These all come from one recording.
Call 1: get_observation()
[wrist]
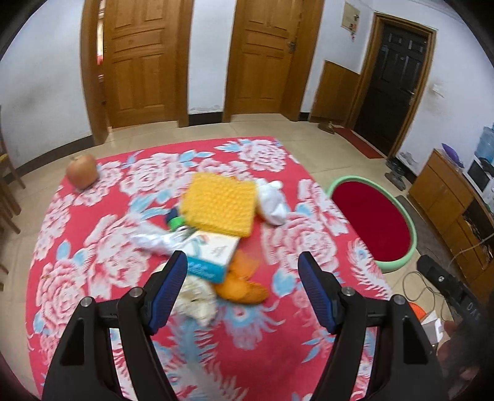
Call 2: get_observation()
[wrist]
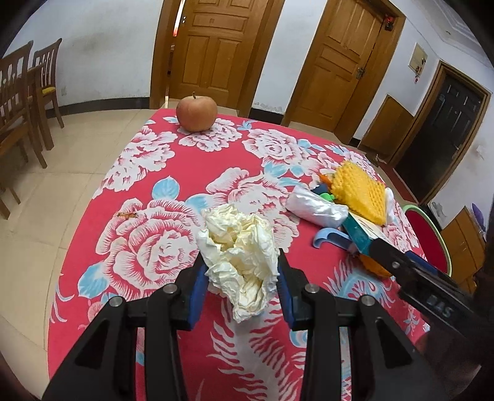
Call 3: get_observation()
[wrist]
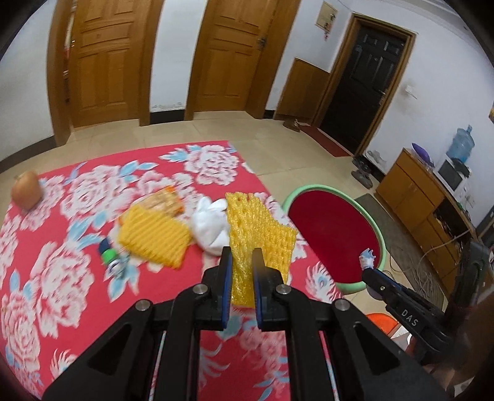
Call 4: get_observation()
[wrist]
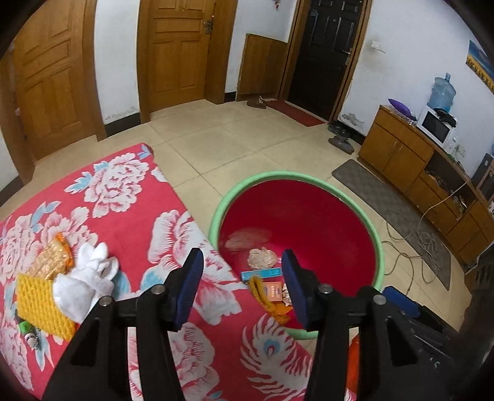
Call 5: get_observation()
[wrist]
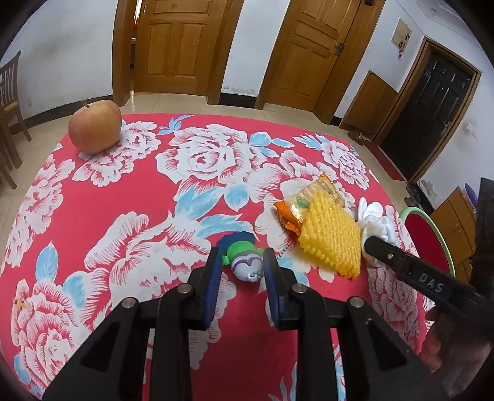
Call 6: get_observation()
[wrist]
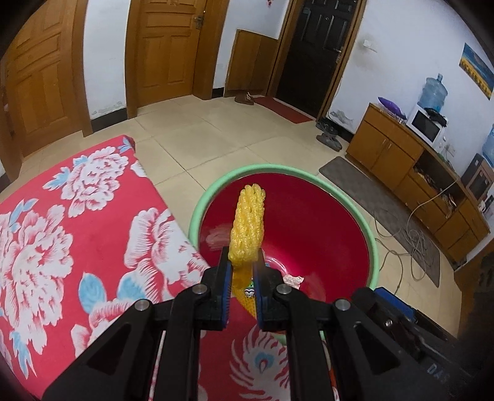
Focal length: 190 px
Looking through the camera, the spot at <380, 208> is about 46.2 in away.
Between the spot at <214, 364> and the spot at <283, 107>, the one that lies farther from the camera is the spot at <283, 107>.
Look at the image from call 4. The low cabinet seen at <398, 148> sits 43.7 in from the camera.
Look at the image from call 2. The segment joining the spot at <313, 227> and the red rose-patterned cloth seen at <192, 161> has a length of 7.1 in.
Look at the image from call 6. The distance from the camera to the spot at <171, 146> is 46.6 in.
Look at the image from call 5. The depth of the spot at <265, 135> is 10.9 in.
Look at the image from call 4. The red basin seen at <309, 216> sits 13.6 in from the camera.
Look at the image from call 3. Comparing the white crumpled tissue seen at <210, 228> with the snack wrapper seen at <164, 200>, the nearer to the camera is the white crumpled tissue.
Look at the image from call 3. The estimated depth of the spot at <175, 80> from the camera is 52.9 in.
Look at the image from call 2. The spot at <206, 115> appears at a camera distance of 10.9 in.
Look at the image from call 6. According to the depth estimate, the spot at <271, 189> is 11.8 in from the camera.
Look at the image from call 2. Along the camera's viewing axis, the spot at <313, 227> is 8.6 in out.
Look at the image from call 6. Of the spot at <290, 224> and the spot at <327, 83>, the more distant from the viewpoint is the spot at <327, 83>.
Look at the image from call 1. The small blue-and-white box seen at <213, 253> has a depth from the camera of 7.1 in.
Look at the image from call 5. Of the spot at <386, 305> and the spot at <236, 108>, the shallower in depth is the spot at <386, 305>.
